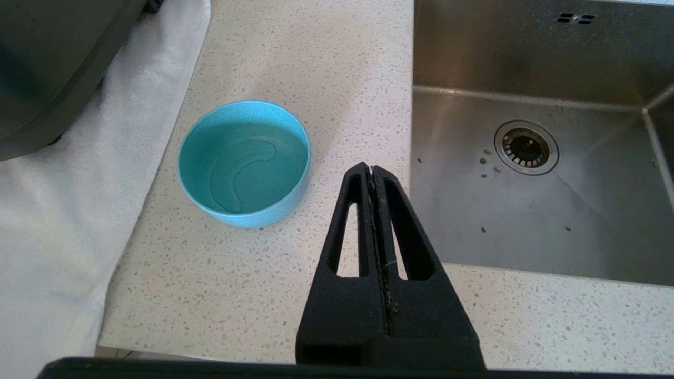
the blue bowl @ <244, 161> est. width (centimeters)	12
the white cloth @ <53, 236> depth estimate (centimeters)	31
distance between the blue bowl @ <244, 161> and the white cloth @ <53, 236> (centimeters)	19
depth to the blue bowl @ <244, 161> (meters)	0.34
